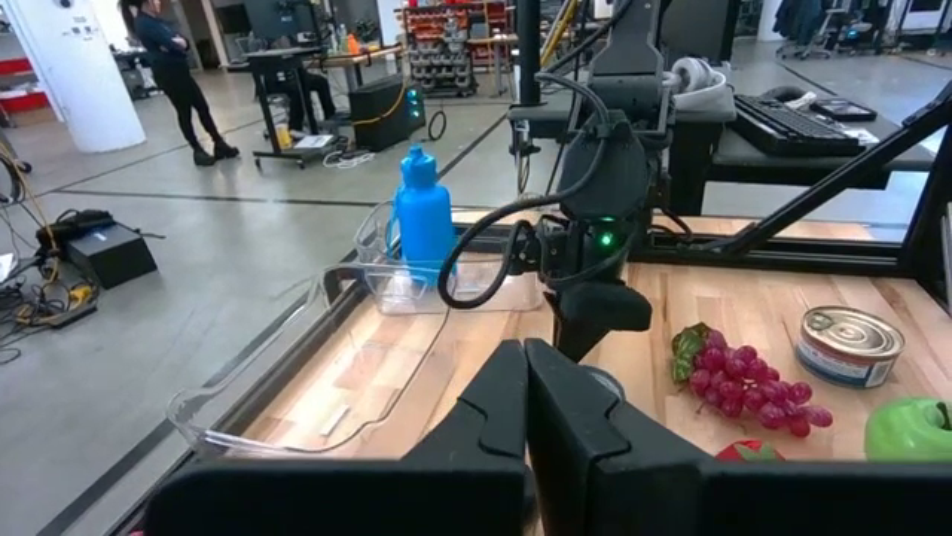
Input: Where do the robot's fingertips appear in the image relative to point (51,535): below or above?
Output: Above
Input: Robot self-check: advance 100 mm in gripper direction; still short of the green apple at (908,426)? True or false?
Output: True
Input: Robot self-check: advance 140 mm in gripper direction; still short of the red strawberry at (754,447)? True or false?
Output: True
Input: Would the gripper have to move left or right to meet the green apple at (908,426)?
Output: right
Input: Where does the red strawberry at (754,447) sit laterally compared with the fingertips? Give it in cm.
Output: 19.1 to the right
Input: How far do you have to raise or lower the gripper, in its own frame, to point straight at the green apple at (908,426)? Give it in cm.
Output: 17.1 down
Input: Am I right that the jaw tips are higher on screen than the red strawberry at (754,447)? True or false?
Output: True
